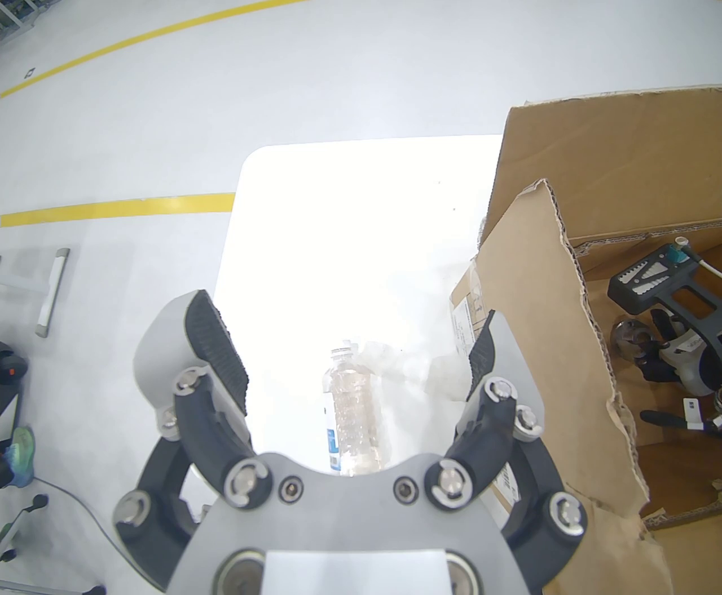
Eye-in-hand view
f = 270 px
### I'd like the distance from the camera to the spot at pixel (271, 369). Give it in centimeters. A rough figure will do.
About 41 cm from the camera.

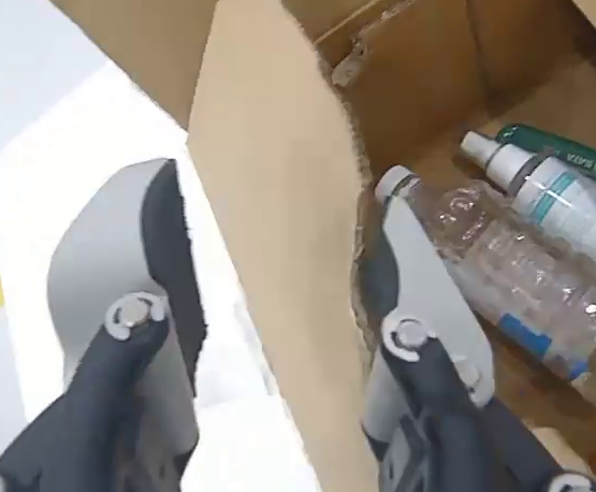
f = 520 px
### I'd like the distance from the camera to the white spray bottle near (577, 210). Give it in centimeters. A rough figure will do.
About 27 cm from the camera.

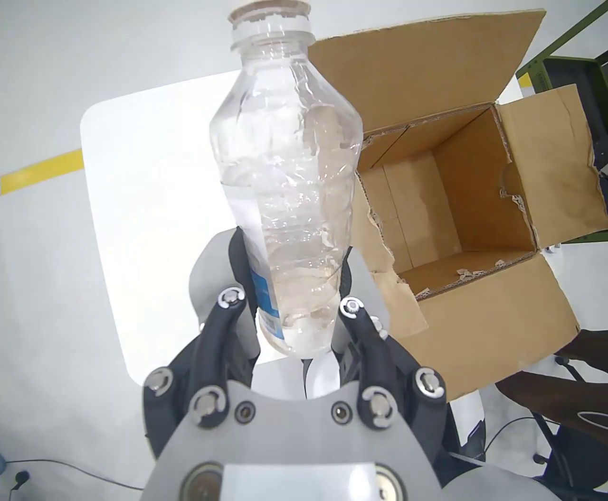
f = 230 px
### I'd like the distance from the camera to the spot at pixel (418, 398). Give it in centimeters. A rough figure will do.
About 7 cm from the camera.

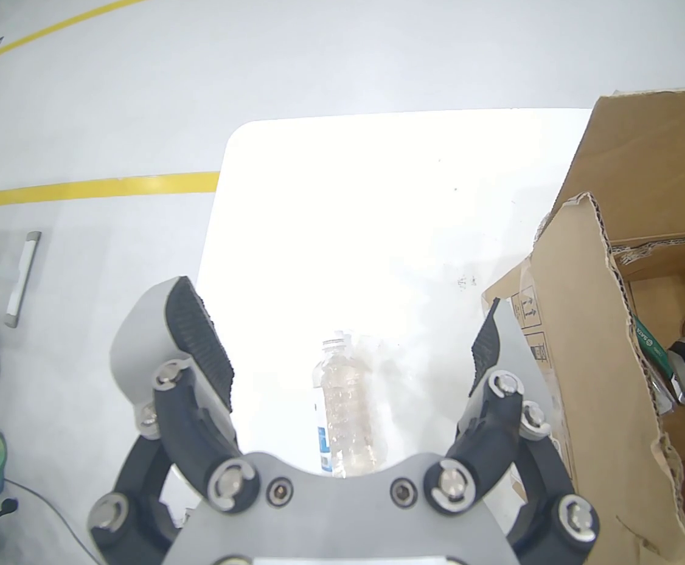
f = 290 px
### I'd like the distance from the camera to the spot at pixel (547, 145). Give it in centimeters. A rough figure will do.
About 41 cm from the camera.

